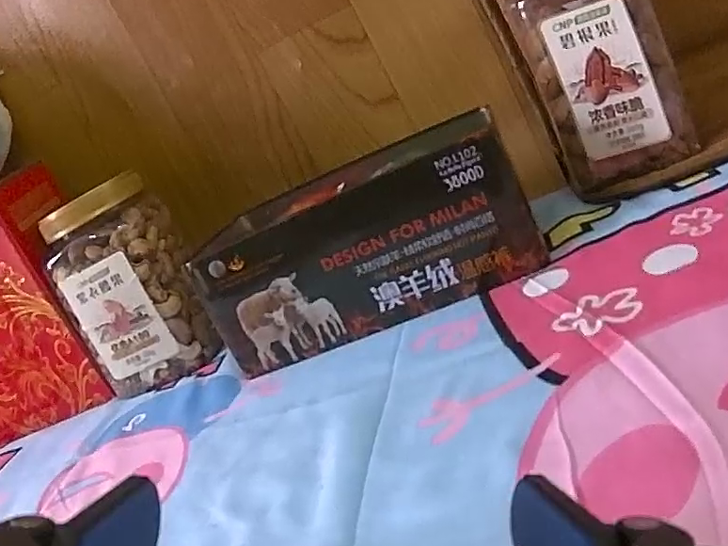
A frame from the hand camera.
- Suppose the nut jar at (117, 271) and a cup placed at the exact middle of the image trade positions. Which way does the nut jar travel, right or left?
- Right.
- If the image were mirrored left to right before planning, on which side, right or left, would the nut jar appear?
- Right.
